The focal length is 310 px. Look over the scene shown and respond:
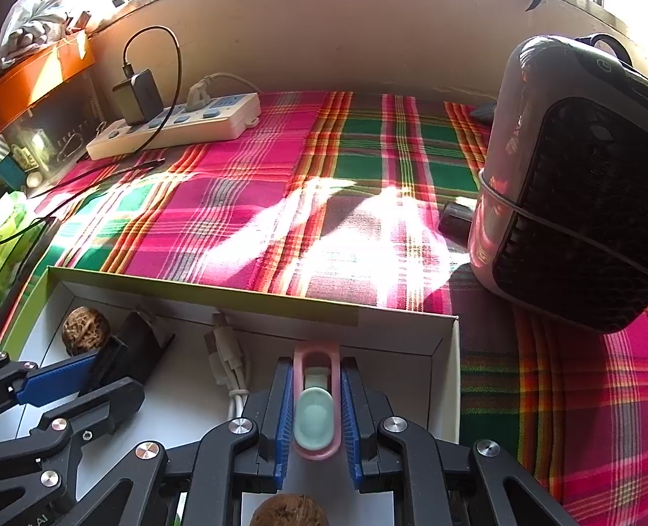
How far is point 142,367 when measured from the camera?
0.408 feet

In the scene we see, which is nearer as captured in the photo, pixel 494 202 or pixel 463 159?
pixel 494 202

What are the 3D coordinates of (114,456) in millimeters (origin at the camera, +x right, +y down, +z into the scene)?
(-104, 94, 102)

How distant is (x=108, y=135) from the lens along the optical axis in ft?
1.044

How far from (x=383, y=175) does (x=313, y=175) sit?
5.3 cm

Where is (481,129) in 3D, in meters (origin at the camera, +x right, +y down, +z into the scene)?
(0.169, -0.147, 0.276)

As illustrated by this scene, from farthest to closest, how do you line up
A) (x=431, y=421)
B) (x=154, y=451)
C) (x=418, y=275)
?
(x=418, y=275), (x=431, y=421), (x=154, y=451)

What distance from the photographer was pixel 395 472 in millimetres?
62

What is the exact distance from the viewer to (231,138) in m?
0.281

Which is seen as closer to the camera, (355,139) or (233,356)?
(233,356)

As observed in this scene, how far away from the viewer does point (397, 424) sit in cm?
7.6

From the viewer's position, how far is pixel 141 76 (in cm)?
26.9

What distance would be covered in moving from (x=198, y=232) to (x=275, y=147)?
11.7 centimetres

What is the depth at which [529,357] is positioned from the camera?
0.403 ft

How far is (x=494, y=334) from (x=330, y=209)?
0.410ft

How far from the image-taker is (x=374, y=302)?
0.152m

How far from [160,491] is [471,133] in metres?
0.348

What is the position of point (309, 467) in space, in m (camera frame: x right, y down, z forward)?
(-0.005, 0.081, 0.102)

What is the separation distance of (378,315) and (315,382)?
34 mm

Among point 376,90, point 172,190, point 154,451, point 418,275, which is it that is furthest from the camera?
point 376,90

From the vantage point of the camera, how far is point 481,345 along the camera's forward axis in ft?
0.430

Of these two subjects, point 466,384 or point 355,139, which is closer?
point 466,384

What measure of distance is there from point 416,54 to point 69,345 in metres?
0.449
